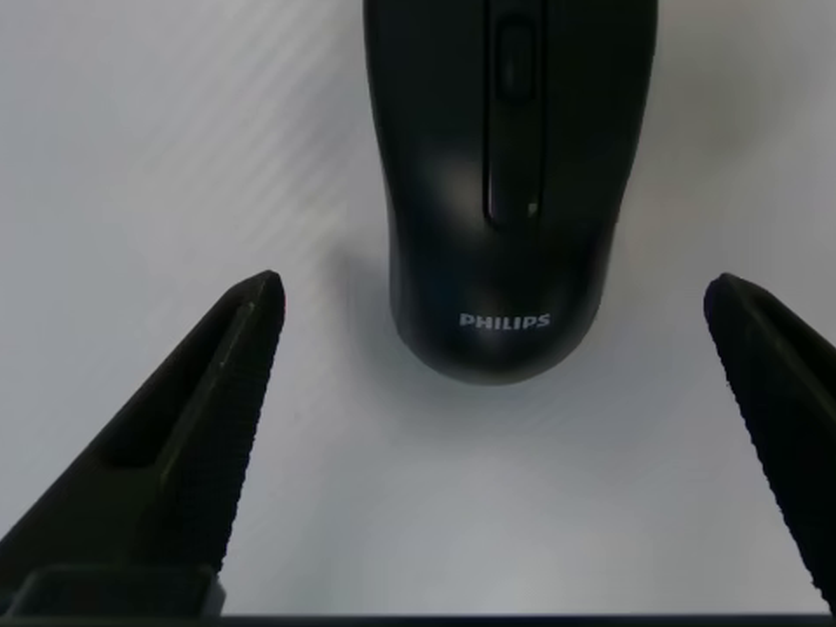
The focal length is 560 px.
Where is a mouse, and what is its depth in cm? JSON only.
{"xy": [509, 79], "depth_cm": 10.8}
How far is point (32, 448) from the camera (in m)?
0.19
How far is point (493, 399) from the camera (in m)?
0.18
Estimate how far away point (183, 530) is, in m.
0.07
